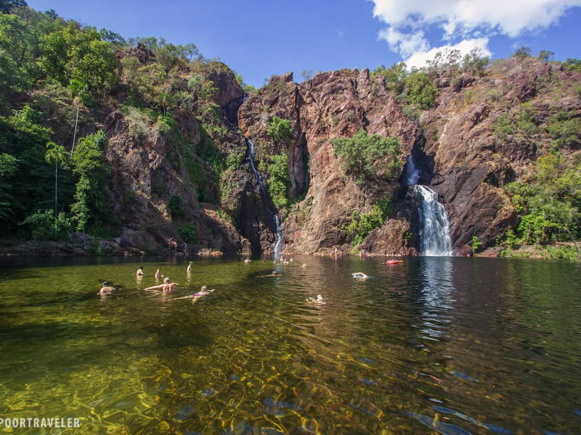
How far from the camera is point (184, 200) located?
49139 millimetres

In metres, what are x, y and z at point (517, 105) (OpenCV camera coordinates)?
(52.37, -26.01, 69.39)

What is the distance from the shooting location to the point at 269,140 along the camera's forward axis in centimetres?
6870

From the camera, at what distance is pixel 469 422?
497 centimetres

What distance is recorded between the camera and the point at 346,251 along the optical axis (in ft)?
182

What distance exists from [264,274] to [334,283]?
6.05m

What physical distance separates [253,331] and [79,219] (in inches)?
1441

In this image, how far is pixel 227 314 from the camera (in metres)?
11.1

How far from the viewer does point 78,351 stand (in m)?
7.29

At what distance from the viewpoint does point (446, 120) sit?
70.6 metres

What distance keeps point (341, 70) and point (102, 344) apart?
274 ft

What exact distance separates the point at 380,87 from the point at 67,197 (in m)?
68.4

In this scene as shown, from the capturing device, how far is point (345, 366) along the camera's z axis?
6920mm

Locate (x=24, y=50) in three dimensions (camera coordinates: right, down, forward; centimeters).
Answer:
(-4334, -2724, 4672)

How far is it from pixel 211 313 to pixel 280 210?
53749mm

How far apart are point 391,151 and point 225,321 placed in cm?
5159

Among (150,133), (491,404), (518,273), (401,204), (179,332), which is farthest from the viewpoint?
(401,204)

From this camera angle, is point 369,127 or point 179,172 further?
point 369,127

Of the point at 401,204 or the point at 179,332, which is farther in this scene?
the point at 401,204

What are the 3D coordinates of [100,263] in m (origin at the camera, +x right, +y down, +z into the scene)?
(-17.81, 4.30, 27.07)

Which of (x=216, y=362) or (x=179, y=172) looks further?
(x=179, y=172)

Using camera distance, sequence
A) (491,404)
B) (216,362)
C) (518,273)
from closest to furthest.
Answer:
(491,404) → (216,362) → (518,273)

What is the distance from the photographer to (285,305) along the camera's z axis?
1296cm
